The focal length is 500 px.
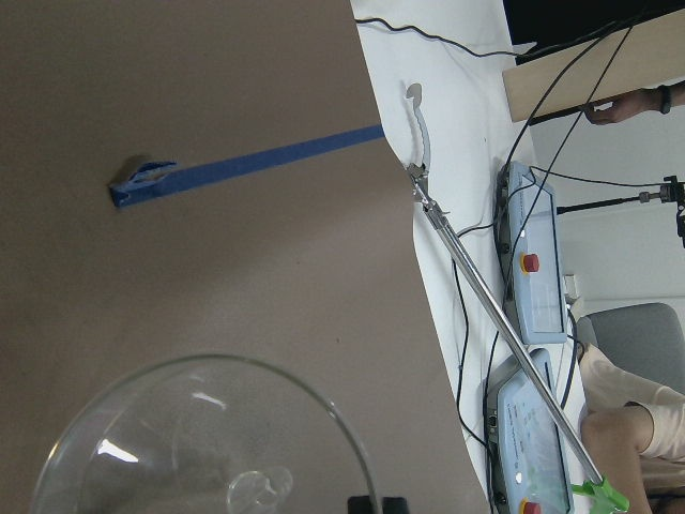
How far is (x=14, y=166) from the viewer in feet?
0.60

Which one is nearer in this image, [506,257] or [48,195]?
[48,195]

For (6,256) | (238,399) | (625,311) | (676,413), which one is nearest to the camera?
(6,256)

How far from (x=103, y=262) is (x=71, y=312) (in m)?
0.02

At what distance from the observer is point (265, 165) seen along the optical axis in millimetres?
280

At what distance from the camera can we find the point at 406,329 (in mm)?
373

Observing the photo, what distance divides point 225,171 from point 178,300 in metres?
0.07

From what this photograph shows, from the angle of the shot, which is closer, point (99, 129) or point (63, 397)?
point (63, 397)

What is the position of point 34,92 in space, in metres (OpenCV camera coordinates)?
(-0.118, -0.064, 0.190)

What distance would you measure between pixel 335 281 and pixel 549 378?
64.1 cm

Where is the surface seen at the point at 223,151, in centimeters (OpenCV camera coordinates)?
(-6.2, -5.6, 25.8)

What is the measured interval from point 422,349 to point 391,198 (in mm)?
119

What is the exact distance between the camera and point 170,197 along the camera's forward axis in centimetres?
23.1

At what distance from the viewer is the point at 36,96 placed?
0.19 metres

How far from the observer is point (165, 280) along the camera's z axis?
0.740 ft

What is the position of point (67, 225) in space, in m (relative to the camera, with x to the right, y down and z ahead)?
(-0.108, -0.014, 0.195)

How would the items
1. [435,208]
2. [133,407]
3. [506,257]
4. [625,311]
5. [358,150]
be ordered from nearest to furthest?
[133,407] < [358,150] < [435,208] < [506,257] < [625,311]

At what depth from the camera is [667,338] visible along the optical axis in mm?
1545

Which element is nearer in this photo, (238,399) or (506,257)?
(238,399)

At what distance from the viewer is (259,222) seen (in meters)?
0.27

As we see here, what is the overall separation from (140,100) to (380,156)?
18.5 centimetres

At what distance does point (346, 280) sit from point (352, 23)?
18.6cm

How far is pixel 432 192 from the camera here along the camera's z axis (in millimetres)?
641
